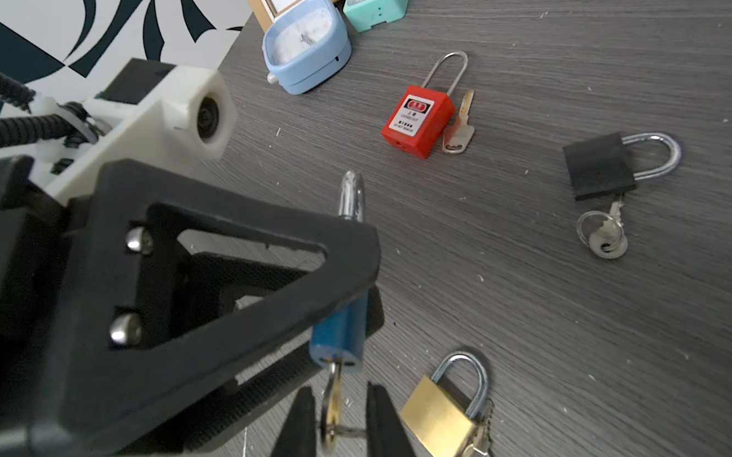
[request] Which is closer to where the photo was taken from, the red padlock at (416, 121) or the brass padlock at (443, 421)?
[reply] the brass padlock
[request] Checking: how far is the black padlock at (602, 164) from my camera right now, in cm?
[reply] approximately 21.0 centimeters
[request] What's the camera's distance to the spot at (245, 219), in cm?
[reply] approximately 10.2 centimeters
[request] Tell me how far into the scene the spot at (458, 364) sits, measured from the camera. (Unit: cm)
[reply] approximately 22.7 centimeters
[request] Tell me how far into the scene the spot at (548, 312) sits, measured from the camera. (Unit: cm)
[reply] approximately 21.2 centimeters
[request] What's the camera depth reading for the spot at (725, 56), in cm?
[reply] approximately 20.7 centimeters
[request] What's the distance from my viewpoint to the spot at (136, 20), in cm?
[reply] approximately 52.3 centimeters
